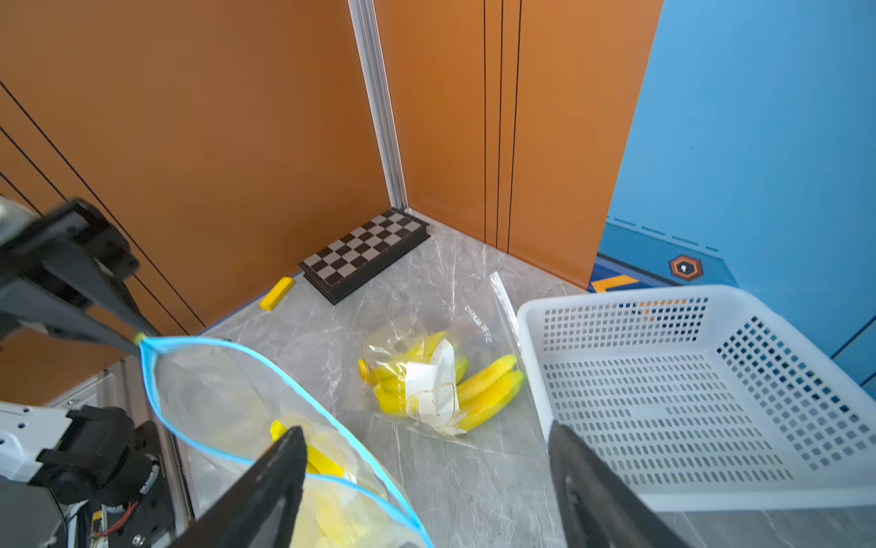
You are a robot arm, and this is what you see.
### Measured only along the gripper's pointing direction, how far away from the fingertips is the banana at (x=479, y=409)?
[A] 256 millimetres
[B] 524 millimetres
A

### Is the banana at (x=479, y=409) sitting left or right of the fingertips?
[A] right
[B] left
A

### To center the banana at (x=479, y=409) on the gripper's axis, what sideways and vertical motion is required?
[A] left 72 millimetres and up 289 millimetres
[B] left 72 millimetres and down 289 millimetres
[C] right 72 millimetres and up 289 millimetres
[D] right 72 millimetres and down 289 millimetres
D

